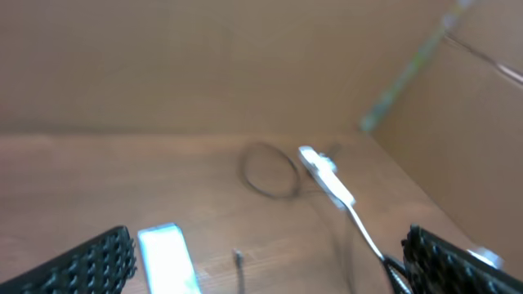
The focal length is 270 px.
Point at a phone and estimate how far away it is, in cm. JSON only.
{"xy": [169, 269], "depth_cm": 47.3}
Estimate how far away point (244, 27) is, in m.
0.606
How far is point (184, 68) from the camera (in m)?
0.621
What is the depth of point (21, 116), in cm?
55.2
